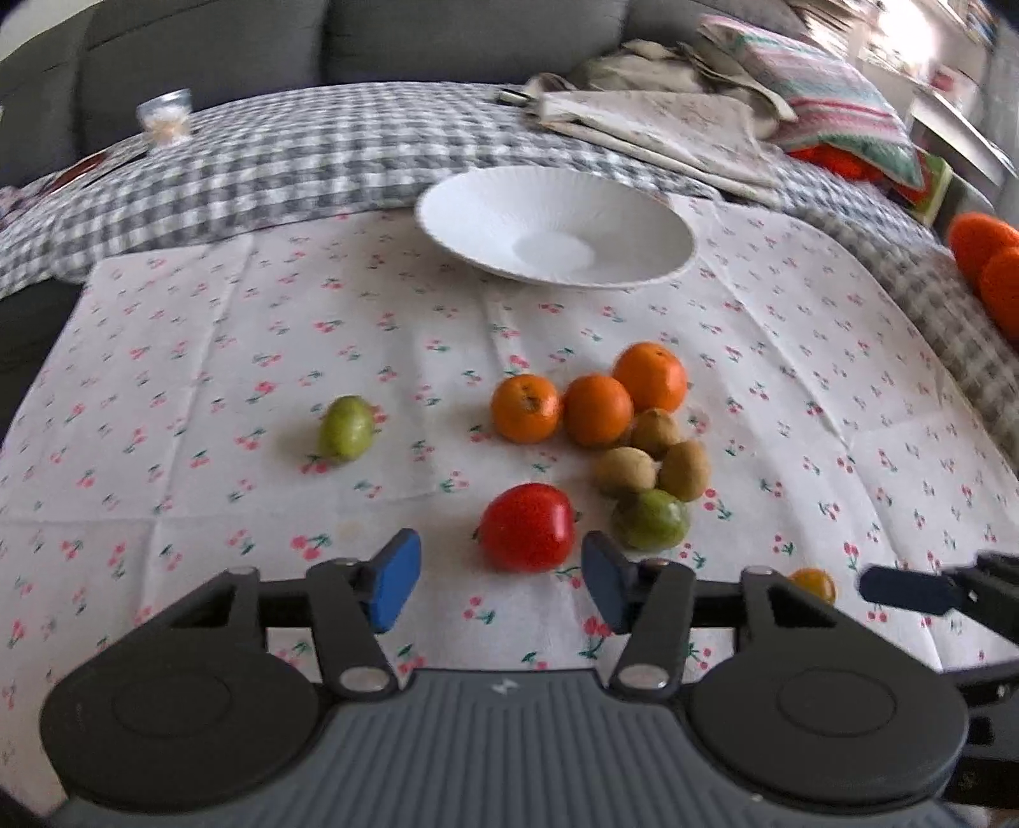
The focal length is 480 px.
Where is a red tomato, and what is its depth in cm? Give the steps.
Location: (525, 533)
Endpoints: (479, 527), (574, 527)
Size in pixels = 574 - 479 = 95 px
True size ~ 3.8 cm
Distance = focal length * true size / size in pixels = 480 * 3.8 / 95 = 19.2 cm
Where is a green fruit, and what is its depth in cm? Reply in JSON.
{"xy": [344, 435], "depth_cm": 21.3}
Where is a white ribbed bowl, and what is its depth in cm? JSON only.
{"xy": [542, 225], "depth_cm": 38.0}
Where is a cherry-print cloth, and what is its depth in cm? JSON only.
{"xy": [160, 461], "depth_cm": 21.3}
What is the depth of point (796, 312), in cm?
34.2
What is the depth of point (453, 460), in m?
0.227
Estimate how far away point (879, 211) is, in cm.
51.6
